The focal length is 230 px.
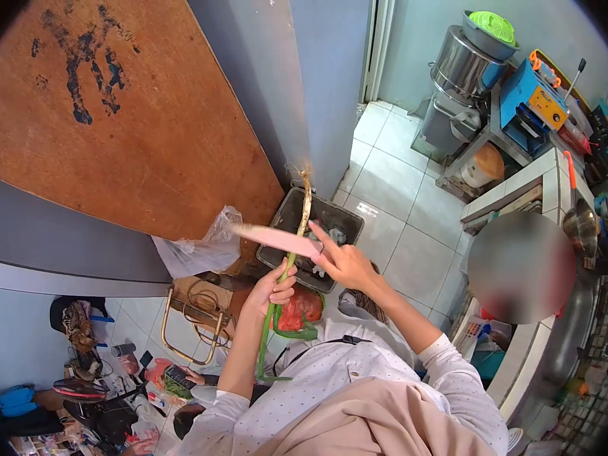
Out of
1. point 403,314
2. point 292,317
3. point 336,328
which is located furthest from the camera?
point 292,317

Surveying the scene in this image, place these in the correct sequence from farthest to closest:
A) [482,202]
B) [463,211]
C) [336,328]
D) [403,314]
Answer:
1. [463,211]
2. [482,202]
3. [336,328]
4. [403,314]

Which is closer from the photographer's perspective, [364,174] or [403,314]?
[403,314]

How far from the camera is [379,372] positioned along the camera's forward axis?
10.07 inches

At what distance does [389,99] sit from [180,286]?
5.917 feet

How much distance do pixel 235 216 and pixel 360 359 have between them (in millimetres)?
404

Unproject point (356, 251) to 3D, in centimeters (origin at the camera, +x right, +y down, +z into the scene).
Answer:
(9.4, 4.2, 41.0)

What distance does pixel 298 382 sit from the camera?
0.244 meters

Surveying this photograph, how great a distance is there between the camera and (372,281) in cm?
38.4

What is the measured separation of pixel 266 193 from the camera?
76.2cm

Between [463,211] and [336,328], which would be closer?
[336,328]

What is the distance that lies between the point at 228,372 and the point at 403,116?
185.0 cm

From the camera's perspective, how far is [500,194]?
3.035ft

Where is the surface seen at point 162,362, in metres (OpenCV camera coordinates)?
(-1.047, 0.987, 1.276)

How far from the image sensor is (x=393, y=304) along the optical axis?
1.203 ft

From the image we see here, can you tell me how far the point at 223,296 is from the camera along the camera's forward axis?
0.746 m

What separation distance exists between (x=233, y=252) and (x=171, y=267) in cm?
15.6

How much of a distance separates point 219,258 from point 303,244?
22.8 cm

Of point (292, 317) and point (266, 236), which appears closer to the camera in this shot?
point (266, 236)

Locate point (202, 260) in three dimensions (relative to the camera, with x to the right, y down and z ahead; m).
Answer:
(-0.236, 0.074, 0.503)

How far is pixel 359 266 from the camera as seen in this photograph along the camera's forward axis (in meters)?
0.395

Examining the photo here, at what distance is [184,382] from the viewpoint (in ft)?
2.701

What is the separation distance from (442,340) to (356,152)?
1.362m
